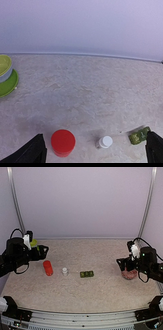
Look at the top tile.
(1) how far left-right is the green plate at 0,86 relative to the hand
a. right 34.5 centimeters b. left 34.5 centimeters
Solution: b. left 34.5 centimeters
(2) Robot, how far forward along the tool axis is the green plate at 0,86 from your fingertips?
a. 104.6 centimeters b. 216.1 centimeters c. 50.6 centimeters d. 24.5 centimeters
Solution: d. 24.5 centimeters
